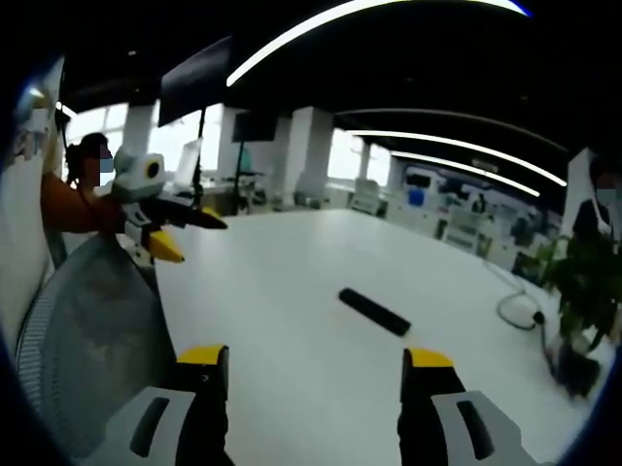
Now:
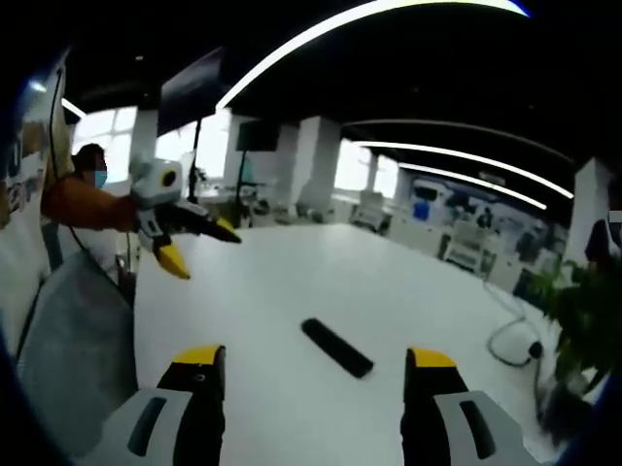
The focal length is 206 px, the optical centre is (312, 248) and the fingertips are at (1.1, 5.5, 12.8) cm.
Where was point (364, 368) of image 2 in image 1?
[403, 327]
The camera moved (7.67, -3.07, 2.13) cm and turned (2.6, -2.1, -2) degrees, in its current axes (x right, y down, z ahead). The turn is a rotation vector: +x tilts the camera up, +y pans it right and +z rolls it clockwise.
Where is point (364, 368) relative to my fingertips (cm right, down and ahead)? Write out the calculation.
Match in image 1: (403, 327)
Lens distortion: too large to triangulate
Depth by eye ≈ 27.3 cm
Right of the camera ≈ 8.1 cm
Down from the camera ≈ 18.6 cm
Offset = (right, down, depth) − fingertips = (8.1, 18.6, 27.3) − (1.1, 5.5, 12.8) = (7.0, 13.1, 14.5) cm
Would the fingertips close on that exact spot? no
